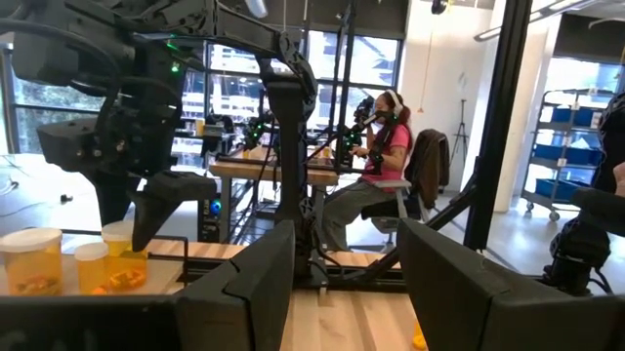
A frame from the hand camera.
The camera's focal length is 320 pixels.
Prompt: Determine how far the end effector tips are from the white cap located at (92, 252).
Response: 29.2 centimetres

